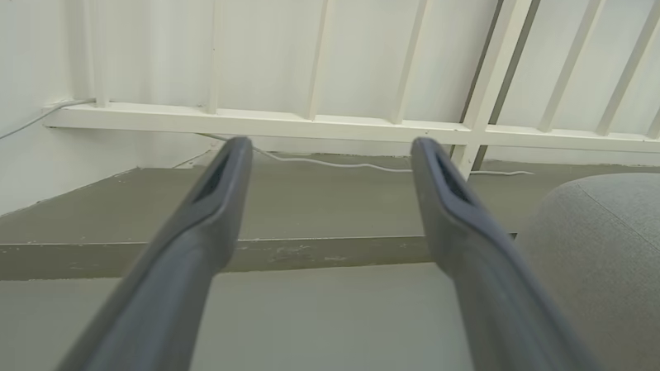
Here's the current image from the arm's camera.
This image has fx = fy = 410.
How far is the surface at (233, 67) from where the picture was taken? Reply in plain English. Around 91.0 cm.
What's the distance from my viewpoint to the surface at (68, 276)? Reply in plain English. Close to 67.1 cm.
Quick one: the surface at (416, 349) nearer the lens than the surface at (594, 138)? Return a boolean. True
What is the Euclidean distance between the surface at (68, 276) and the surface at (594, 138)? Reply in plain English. Looks like 115.4 cm.
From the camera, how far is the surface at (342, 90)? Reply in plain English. Looks like 102.0 cm.
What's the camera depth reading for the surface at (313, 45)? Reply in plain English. Roughly 92.9 cm from the viewpoint.
